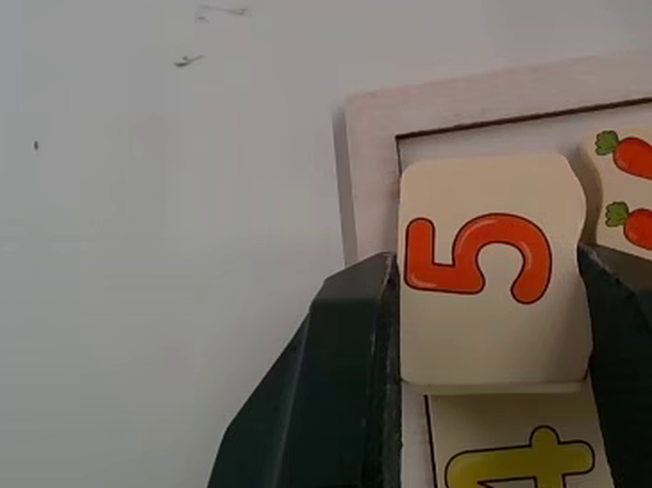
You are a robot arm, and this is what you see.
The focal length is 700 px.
What's the z-distance of the puzzle board from the camera? 11.8 centimeters
Give me the width of the tile @ (x=492, y=295), please. 2.5 centimeters
Can you tell how far the tile @ (x=492, y=295) is from the camera? 9.7 centimeters
